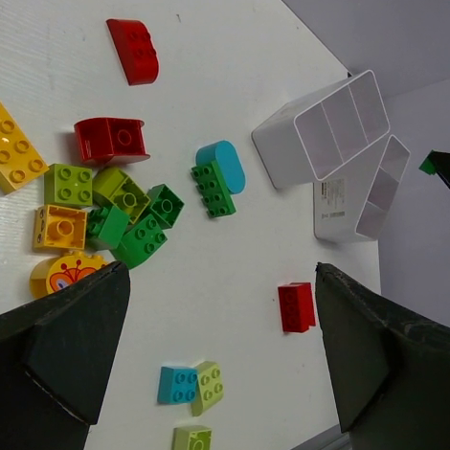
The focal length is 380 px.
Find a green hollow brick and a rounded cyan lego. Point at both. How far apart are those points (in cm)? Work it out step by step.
Green hollow brick: pixel (67, 184), depth ≈ 29.7 cm
Rounded cyan lego: pixel (220, 152), depth ≈ 42.2 cm
Offset across the image ≈ 12.8 cm
Depth offset = 42.2 - 29.7 = 12.5 cm
Distance = sqrt(offset across the image^2 + depth offset^2) = sqrt(12.8^2 + 12.5^2) = 17.9 cm
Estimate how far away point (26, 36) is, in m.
0.303
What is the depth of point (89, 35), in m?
0.347
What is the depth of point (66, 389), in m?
0.096
